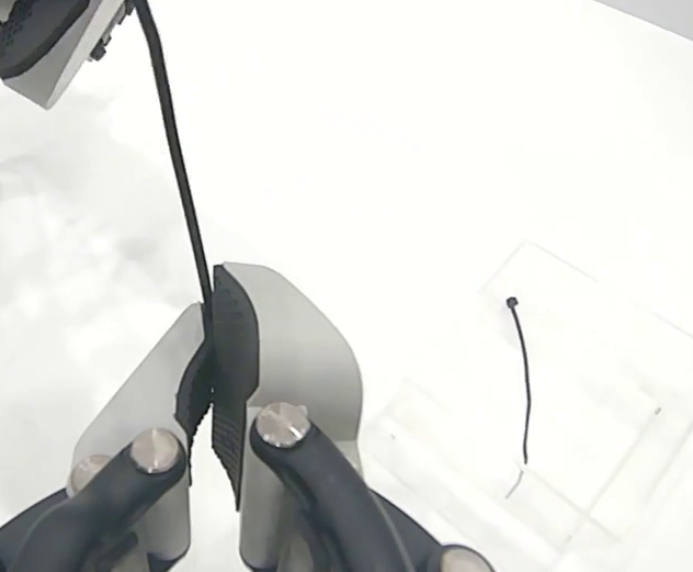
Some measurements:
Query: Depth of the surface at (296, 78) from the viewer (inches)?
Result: 14.8 inches.
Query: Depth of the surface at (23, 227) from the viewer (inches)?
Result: 12.0 inches.
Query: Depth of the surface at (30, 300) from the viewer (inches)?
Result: 11.0 inches.
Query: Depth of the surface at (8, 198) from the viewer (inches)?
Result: 12.4 inches.
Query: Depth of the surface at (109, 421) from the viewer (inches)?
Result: 3.3 inches.
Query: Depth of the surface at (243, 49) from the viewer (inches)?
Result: 15.4 inches.
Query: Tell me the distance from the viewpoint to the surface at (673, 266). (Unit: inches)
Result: 12.2 inches.
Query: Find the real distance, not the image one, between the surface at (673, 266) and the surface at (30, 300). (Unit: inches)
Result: 13.8 inches.
